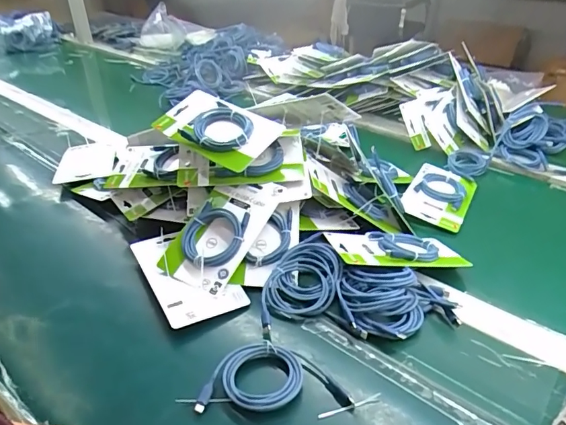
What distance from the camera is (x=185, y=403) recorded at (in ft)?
1.507

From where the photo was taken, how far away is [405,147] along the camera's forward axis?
39.60 inches

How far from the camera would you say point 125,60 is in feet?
5.405

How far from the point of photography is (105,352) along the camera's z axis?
1.774 ft

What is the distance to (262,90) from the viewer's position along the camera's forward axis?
4.272ft

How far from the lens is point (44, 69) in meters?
1.723

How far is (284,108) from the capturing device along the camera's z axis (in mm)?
687

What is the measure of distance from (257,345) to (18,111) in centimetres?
99.6

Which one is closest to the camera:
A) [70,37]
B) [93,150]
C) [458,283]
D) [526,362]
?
[526,362]

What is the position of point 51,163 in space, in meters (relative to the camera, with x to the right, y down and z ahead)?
(-0.454, -0.097, 0.910)

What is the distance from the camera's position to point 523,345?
0.511 m

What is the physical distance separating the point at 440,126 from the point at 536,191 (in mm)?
218

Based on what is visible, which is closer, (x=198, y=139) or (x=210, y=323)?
(x=210, y=323)

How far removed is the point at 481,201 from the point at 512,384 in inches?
14.85

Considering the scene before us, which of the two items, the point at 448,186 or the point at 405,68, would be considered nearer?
the point at 448,186

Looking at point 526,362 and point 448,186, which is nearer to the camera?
point 526,362

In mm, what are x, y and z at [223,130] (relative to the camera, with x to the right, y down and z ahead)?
(-83, -115, 646)

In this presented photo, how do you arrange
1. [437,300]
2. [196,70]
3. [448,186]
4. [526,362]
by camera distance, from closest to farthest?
[526,362]
[437,300]
[448,186]
[196,70]

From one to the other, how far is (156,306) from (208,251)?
0.314 feet

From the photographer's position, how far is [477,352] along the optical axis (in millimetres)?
516

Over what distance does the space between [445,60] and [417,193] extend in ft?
1.391

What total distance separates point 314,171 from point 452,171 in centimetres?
31.6

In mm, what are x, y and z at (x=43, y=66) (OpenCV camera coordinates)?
(-887, -541, 1716)
